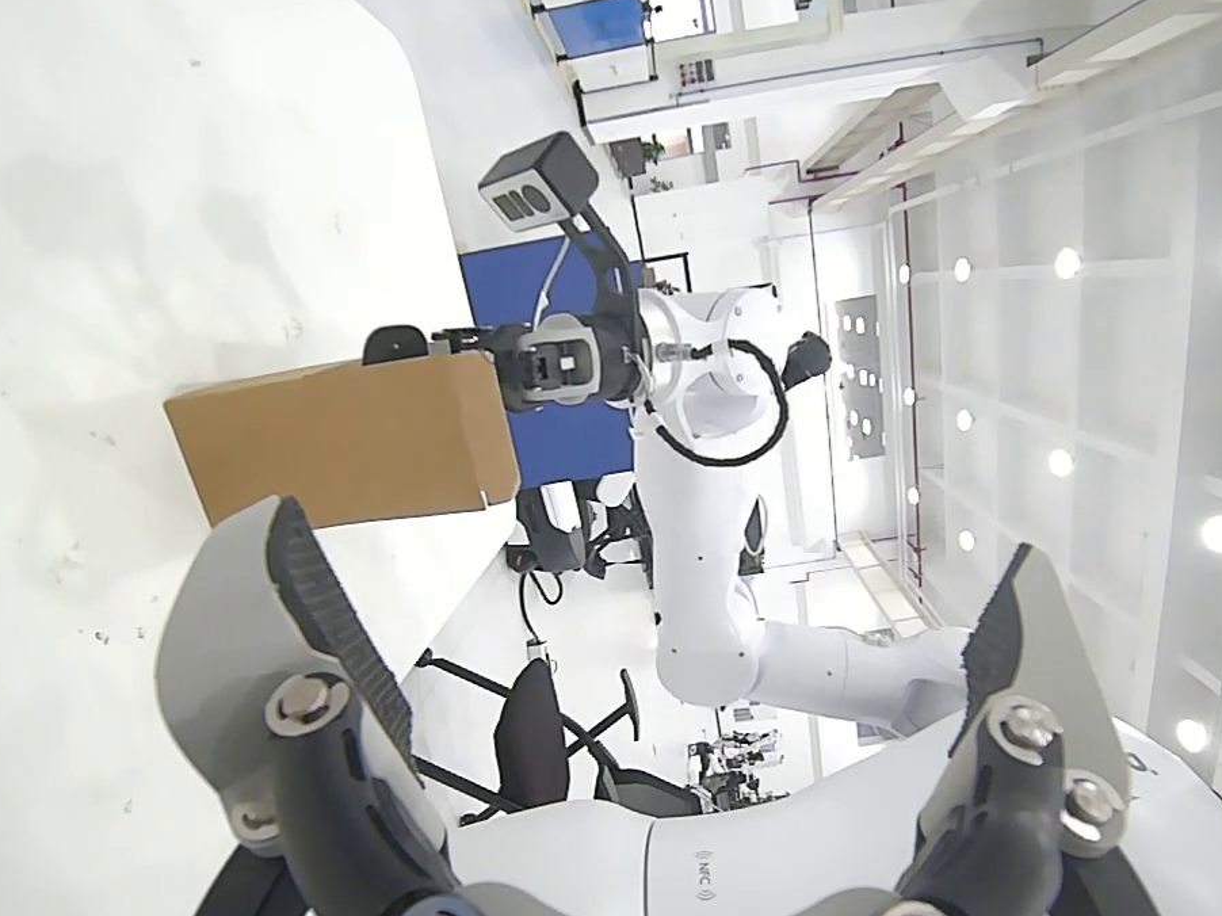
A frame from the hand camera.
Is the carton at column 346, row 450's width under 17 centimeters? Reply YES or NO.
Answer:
YES
